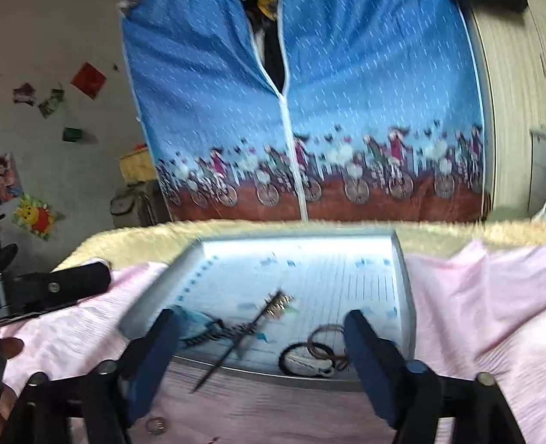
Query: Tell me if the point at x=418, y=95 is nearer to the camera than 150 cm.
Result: Yes
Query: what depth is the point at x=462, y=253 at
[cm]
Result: About 27.9 cm.
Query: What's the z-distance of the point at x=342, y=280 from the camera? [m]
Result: Looks like 0.345 m.
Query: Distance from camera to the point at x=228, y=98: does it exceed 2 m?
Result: No
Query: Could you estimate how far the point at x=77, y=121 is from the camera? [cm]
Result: It's roughly 179.0 cm from the lens.
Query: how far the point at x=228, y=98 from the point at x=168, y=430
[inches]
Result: It comes to 42.5 in.
